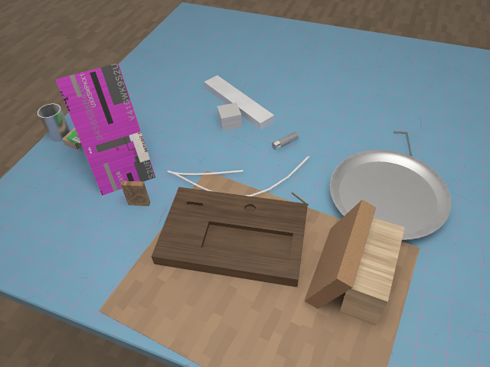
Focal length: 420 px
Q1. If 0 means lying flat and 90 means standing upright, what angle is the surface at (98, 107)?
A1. 67 degrees.

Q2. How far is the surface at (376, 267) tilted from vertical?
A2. 90 degrees.

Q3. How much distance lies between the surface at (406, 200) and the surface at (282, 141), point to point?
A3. 22.9 cm.

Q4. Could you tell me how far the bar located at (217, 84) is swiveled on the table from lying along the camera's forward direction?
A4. 38 degrees.

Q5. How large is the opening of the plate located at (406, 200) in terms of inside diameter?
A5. 18.0 cm.

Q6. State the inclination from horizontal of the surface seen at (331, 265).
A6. 69 degrees.

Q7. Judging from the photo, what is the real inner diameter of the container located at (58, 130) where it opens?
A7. 3.7 cm.

